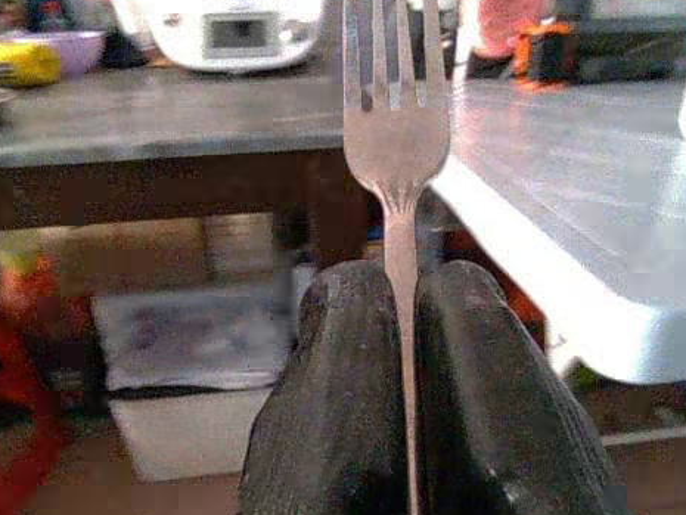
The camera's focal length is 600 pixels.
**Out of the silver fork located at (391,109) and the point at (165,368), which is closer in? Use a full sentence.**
In the comparison between the silver fork located at (391,109) and the point at (165,368), the closer to the camera is the silver fork located at (391,109).

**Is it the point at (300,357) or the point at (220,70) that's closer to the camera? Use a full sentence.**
Between the point at (300,357) and the point at (220,70), the lens is nearest to the point at (300,357).

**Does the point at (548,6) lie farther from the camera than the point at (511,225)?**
Yes.

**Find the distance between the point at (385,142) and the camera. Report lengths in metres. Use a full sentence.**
In this image, the depth of the point at (385,142) is roughly 0.121 m.

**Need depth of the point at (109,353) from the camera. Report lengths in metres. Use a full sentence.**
From the lens, the point at (109,353) is about 1.058 m away.

